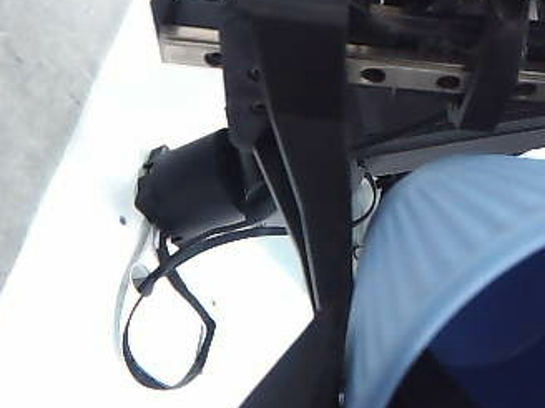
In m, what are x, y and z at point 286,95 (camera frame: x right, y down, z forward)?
(0.003, -0.024, 0.163)

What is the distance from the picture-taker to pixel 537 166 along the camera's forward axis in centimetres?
10.6

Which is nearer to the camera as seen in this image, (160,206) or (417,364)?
(417,364)

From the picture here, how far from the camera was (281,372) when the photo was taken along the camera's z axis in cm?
10.3

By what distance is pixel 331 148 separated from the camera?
0.553 feet

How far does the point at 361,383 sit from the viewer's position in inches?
3.57

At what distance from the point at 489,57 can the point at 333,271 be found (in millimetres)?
62

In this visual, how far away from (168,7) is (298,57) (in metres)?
0.038

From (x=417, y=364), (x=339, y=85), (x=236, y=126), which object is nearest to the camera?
(x=417, y=364)

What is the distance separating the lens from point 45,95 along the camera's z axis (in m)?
0.443

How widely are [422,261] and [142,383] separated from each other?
14.28 inches

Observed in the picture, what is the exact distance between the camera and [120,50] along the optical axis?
0.522 metres

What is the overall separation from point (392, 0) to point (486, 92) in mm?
31

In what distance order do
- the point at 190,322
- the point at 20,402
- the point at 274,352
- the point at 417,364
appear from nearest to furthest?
the point at 417,364, the point at 20,402, the point at 190,322, the point at 274,352

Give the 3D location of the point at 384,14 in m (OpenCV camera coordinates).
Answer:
(0.025, -0.042, 0.164)

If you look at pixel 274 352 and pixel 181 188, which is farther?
pixel 274 352

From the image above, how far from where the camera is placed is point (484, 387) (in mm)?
173

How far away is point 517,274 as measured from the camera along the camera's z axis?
0.578ft

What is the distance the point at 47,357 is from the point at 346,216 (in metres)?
0.254

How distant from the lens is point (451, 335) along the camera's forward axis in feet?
0.584

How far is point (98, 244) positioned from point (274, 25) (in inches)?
12.24

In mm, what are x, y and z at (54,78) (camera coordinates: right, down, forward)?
(-127, -74, 455)

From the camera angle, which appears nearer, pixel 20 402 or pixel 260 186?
pixel 20 402
